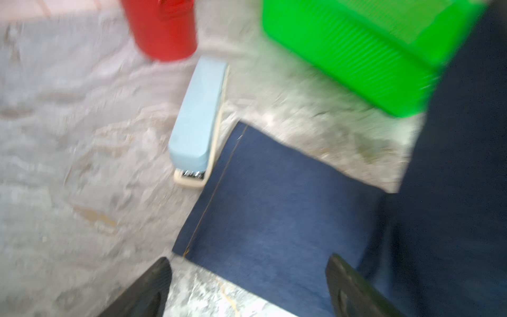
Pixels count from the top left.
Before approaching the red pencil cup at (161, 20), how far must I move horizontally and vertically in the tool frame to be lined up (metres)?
0.100 m left, 0.132 m up
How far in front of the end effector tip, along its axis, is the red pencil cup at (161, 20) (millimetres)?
roughly 187 mm
